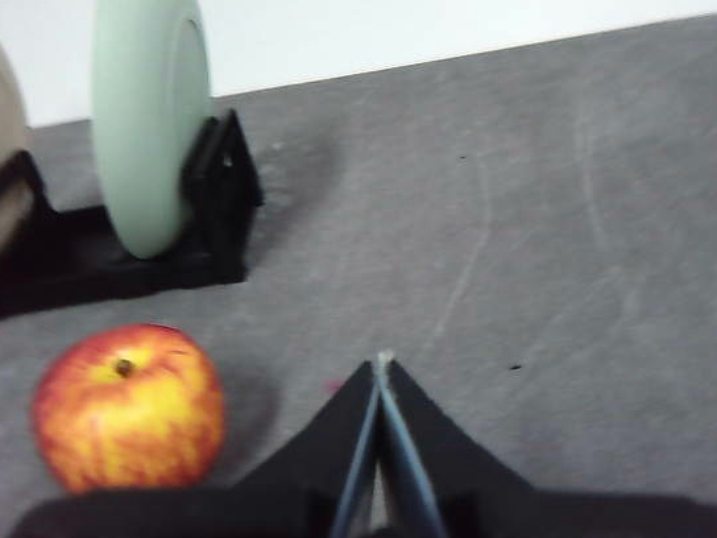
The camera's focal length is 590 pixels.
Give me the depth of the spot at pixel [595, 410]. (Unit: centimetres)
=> 25.9
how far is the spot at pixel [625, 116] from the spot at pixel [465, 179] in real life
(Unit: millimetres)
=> 158
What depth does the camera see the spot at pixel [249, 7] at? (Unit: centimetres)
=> 69.7
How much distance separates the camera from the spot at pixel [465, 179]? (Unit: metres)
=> 0.456
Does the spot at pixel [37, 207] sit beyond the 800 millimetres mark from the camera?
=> no
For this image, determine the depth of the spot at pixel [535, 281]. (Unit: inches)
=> 13.4
